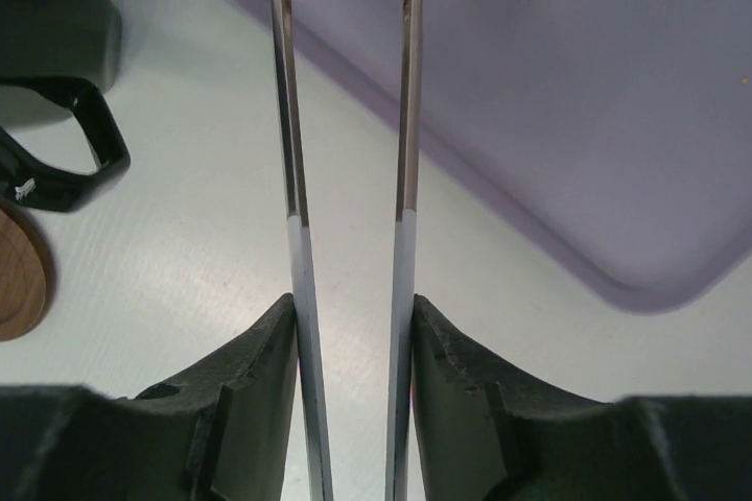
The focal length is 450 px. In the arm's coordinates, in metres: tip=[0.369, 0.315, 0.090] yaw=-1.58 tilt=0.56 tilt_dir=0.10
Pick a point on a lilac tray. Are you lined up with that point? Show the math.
Lilac tray: pixel (609, 112)
Going straight down, the gripper lands at: (366, 233)
Error right in the image ~ 0.106 m
Error up in the image ~ 0.059 m
Image right, in the arm's axes = (cos(yaw), sin(yaw)) = (cos(-1.58), sin(-1.58)) = (-0.009, -1.000)
Image up, in the arm's axes = (-sin(yaw), cos(yaw)) = (1.000, -0.009)
Move = error right * image right + error up * image up = 0.106 * (-0.009, -1.000) + 0.059 * (1.000, -0.009) = (0.058, -0.107) m
Target = tip + move = (0.369, 0.315) + (0.058, -0.107) = (0.427, 0.208) m
Length of the move = sqrt(0.058**2 + (-0.107)**2) = 0.122 m
Lined up (within 0.02 m)? 0.122 >= 0.02, so no
